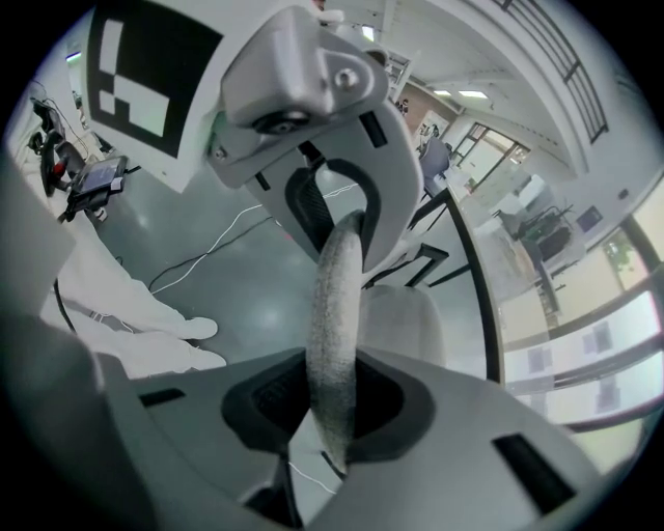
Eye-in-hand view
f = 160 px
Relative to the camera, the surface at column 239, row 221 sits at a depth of 1.009 m.
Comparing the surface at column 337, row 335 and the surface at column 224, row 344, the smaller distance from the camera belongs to the surface at column 337, row 335.
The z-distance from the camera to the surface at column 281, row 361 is 0.076 m.
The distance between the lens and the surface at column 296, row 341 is 0.777 m.
